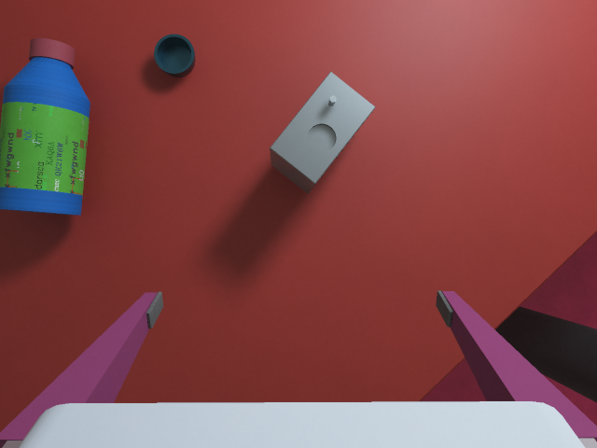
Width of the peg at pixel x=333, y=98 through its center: 0.4 cm
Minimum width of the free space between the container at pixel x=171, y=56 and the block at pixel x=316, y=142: 9.6 cm
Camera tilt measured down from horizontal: 87 deg
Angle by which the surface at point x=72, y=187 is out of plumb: 19 deg
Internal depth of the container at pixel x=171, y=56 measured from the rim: 1.3 cm
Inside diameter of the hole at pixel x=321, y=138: 1.9 cm
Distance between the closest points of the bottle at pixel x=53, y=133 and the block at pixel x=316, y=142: 14.0 cm
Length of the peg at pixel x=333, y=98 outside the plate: 1.0 cm
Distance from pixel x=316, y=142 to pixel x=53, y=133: 18.4 cm
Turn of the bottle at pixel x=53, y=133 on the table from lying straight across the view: 86 deg
